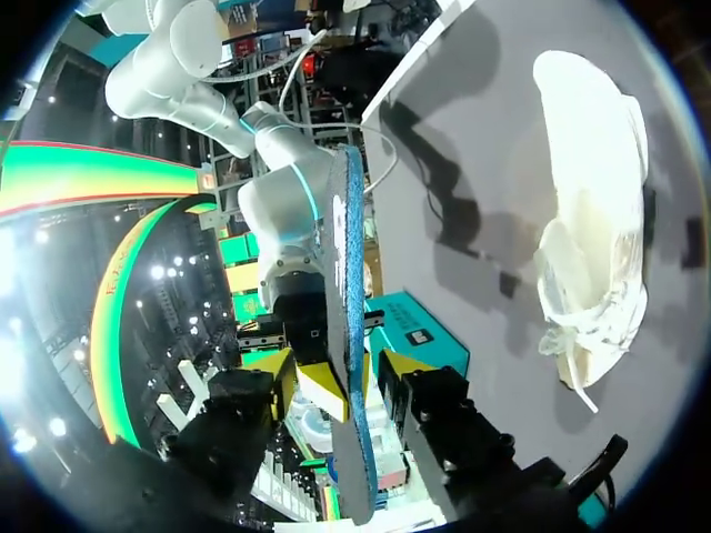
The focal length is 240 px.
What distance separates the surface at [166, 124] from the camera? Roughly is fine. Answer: 420 cm
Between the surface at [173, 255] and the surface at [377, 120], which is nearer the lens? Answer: the surface at [377, 120]
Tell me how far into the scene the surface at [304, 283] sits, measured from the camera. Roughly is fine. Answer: 24 cm
